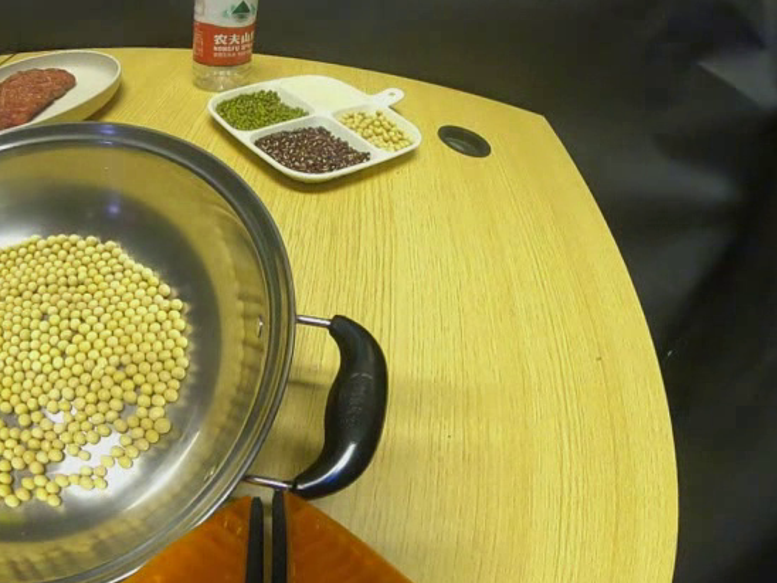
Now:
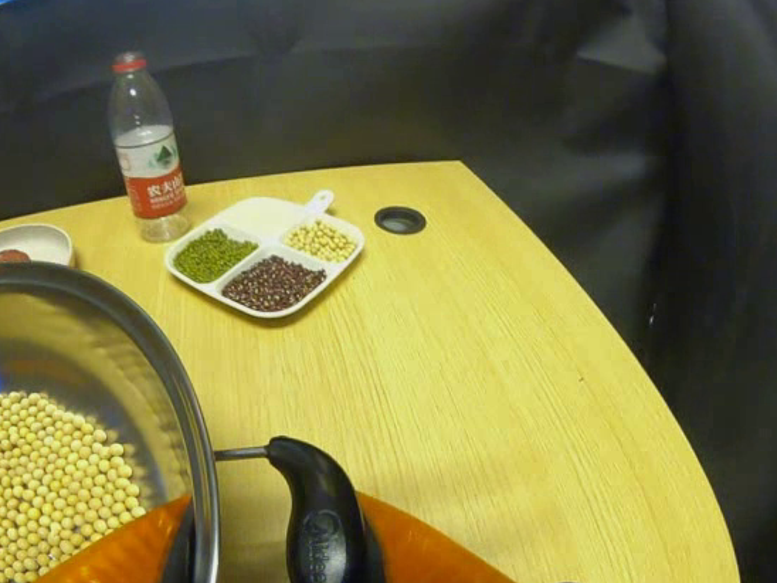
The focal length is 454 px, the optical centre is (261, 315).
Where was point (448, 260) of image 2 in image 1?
[501, 192]
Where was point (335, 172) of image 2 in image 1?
[413, 82]
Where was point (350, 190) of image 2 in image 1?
[422, 100]
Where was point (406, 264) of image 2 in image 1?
[456, 179]
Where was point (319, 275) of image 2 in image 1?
[362, 156]
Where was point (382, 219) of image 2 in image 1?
[445, 134]
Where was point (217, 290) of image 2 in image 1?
[251, 139]
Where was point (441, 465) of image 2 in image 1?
[420, 384]
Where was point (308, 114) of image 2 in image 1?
[405, 22]
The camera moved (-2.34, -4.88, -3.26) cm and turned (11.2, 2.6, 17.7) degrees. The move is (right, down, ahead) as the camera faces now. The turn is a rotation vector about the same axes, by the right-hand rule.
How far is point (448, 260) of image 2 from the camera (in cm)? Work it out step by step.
Match in image 1: (501, 192)
Lens distortion: too large to triangulate
Depth by eye ≈ 40.6 cm
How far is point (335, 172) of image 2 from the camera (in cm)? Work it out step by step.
Match in image 1: (413, 82)
Lens distortion: too large to triangulate
Depth by eye ≈ 56.7 cm
